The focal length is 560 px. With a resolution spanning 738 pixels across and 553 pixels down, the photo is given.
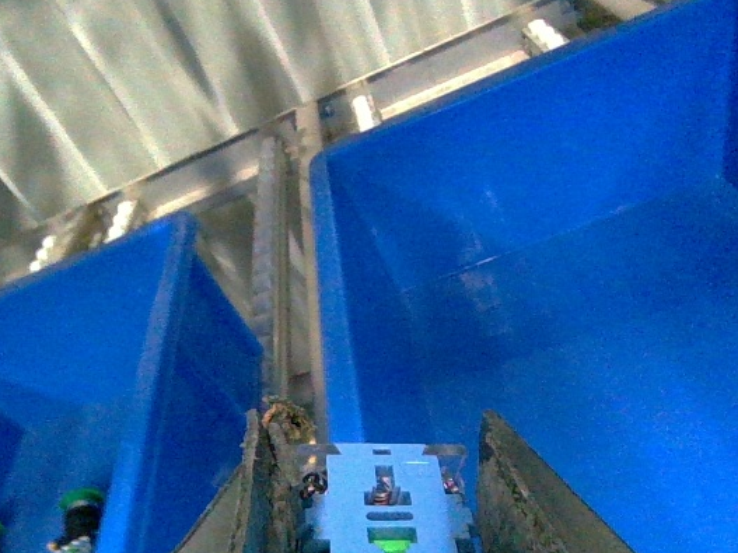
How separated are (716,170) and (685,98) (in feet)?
0.281

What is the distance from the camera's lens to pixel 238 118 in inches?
43.86

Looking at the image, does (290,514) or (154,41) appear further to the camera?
(154,41)

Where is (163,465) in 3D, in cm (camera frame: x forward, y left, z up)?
(33.5, 12.8, -11.7)

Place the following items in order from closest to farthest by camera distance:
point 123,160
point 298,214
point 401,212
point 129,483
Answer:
point 129,483
point 401,212
point 298,214
point 123,160

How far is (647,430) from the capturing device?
39.3 cm

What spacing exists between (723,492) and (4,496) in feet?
2.213

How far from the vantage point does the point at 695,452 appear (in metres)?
0.370

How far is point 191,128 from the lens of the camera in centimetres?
111.6

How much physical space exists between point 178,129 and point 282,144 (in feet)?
0.768

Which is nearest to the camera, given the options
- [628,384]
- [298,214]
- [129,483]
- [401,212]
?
[129,483]

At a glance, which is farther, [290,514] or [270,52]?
[270,52]

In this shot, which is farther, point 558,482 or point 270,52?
point 270,52

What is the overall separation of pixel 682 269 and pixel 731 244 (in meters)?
0.045

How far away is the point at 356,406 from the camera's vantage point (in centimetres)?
27.5

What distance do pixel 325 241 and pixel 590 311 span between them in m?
0.244

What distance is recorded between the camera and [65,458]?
23.28 inches

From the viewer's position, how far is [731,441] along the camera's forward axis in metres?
0.367

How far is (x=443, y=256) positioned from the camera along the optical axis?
1.859 feet

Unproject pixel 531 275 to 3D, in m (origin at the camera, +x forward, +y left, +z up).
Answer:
(0.538, -0.154, 0.001)

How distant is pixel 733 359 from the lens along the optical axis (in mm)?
408

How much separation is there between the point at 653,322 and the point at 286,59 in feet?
2.770

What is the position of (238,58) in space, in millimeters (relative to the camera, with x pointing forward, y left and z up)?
(1053, 245, 409)
